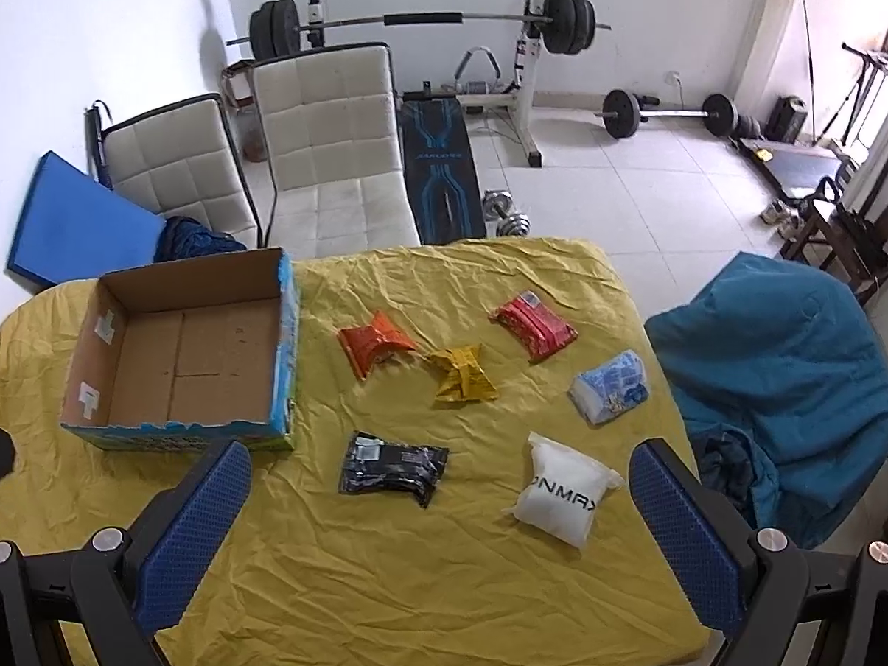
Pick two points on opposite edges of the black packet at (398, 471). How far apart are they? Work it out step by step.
Actual span ≈ 11.6 cm
Opposite edges: (343, 461), (440, 479)
Apparent span = √((440 − 343)² + (479 − 461)²) = 99 px
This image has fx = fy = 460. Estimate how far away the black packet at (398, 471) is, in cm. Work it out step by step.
Depth = focal length × actual span ÷ apparent span = 460 × 11.6 ÷ 99 = 53.9 cm
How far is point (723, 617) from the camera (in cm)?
6.2
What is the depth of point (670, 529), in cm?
9.1
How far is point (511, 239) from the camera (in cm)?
74.3
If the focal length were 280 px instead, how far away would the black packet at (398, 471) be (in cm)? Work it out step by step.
Depth = focal length × actual span ÷ apparent span = 280 × 11.6 ÷ 99 = 32.8 cm
